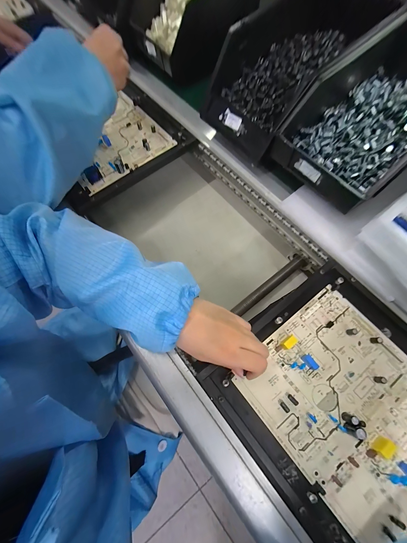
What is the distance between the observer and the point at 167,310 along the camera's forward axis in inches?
8.05

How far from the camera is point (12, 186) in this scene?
251 millimetres

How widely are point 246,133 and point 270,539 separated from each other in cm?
50.1

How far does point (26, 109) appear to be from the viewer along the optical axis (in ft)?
0.784

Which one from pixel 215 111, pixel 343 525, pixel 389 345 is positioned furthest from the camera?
pixel 215 111

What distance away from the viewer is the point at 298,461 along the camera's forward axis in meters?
0.241

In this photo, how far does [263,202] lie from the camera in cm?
37.9

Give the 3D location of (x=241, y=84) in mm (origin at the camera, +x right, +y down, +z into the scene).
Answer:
(57, -298, 359)

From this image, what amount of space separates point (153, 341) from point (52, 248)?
0.150 m

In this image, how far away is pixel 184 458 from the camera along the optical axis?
2.543ft

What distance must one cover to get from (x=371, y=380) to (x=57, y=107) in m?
0.518

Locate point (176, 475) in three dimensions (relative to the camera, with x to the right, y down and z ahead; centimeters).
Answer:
(-10.7, 77.2, 75.5)

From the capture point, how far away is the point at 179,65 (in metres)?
0.395

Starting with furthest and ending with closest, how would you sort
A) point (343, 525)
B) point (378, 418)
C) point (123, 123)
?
point (123, 123), point (378, 418), point (343, 525)

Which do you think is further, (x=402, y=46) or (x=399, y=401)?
(x=402, y=46)

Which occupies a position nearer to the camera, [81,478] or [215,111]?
[81,478]

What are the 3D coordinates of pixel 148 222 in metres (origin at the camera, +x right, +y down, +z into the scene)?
(-0.124, -0.105, 0.454)

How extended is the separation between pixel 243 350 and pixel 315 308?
5.67 inches

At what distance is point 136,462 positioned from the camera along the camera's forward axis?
354mm

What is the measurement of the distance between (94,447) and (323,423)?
266 mm

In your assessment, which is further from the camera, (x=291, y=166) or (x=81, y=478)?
(x=291, y=166)

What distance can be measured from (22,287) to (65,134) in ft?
0.708

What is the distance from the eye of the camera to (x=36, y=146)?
25.9cm
